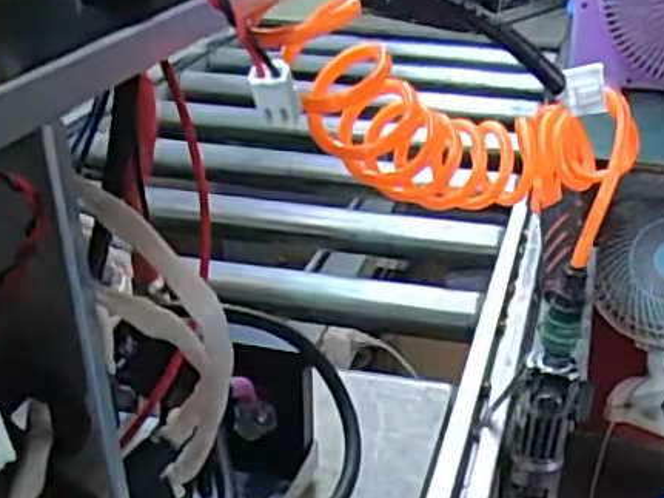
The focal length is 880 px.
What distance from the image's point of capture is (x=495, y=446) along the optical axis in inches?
24.07

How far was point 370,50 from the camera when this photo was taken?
0.467 m

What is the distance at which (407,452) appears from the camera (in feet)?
1.955

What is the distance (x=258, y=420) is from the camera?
21.98 inches

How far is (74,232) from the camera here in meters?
0.284

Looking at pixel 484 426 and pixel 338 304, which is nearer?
pixel 484 426

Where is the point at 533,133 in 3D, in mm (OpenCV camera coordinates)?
(135, -77, 577)

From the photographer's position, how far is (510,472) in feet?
2.059

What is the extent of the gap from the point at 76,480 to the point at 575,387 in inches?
14.49

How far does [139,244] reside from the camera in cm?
30.3

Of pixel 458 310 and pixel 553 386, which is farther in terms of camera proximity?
pixel 458 310

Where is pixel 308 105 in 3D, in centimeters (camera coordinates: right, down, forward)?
(-1.1, -7.1, 44.7)

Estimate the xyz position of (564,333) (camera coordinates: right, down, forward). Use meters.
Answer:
(0.157, 0.057, 0.575)

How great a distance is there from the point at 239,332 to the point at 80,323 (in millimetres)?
244

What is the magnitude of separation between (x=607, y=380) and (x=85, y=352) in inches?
40.72

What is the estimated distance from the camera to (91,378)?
317 millimetres

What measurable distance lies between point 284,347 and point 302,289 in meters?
0.292

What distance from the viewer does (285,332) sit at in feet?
1.773

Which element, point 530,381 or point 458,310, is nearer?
point 530,381

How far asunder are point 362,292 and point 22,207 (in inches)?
22.65

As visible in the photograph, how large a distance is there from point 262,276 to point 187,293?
1.731 ft
